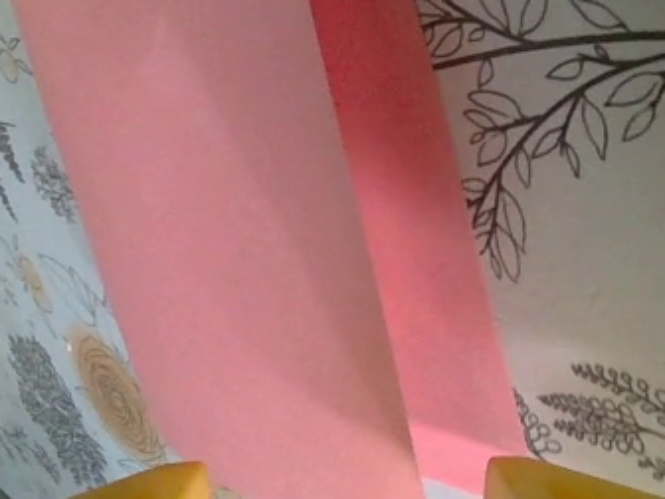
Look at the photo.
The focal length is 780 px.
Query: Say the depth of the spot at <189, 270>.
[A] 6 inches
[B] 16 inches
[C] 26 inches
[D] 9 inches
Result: A
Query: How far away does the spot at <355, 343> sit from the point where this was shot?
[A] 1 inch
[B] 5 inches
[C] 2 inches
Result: B
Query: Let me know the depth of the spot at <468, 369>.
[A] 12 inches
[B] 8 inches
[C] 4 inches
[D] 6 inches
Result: C
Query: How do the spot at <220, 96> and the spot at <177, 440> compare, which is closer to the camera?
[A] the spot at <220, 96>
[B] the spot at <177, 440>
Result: A
